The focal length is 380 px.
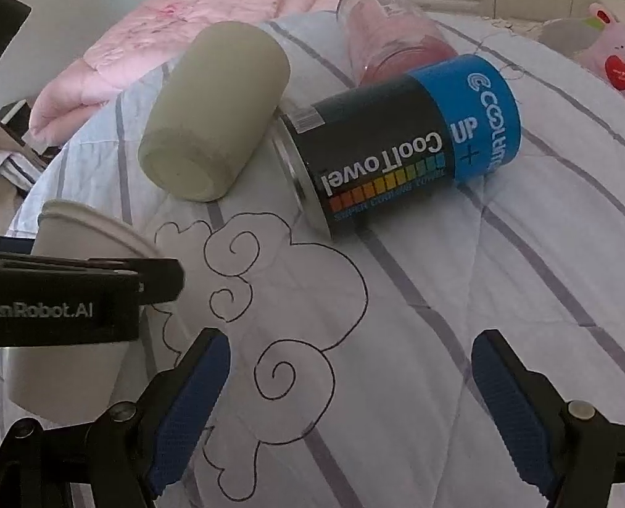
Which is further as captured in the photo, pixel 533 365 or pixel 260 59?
pixel 260 59

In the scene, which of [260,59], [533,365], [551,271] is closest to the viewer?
[533,365]

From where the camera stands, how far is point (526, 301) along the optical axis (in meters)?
0.15

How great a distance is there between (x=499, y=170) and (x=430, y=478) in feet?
0.53

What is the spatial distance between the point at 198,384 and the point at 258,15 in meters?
1.01

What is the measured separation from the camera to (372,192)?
0.510ft

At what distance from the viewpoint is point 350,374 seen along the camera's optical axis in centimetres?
14.8

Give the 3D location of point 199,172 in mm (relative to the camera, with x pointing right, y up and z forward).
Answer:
(-62, 43, 198)

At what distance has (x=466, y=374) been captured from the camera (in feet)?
0.45

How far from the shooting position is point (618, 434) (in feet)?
0.19

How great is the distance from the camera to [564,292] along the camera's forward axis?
0.14m

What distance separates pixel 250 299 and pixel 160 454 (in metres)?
0.11

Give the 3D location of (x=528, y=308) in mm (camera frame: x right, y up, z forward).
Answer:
(93, -25, 145)

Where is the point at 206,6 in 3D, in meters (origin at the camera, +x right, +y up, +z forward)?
(-0.344, 0.745, 0.955)

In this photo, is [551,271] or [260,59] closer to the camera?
[551,271]

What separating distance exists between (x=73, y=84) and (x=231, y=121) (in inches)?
40.16

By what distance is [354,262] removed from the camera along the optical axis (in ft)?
0.58

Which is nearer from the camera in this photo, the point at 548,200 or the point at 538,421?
the point at 538,421

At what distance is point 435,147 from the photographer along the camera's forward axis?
15.1cm

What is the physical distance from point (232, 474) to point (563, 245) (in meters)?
0.18

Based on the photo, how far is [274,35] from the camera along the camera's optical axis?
34.6 centimetres

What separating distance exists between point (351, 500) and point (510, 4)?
1974 millimetres

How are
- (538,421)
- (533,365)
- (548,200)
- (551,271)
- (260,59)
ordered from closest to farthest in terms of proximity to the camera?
(538,421) → (533,365) → (551,271) → (548,200) → (260,59)
